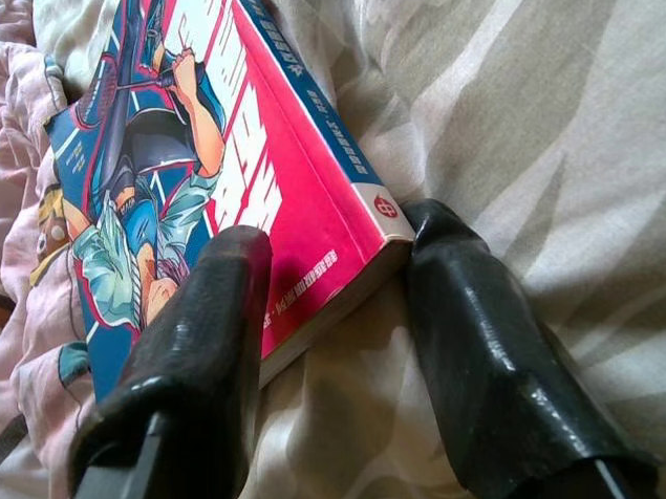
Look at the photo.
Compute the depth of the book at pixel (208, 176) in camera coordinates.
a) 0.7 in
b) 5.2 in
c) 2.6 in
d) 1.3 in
b)

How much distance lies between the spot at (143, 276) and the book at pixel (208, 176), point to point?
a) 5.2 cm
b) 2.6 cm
a)

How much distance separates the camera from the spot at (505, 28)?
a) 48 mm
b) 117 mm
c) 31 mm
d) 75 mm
d)

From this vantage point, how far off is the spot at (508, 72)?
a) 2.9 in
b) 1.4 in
a)

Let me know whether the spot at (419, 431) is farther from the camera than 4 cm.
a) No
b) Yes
b)

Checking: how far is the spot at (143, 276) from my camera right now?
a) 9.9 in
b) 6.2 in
b)

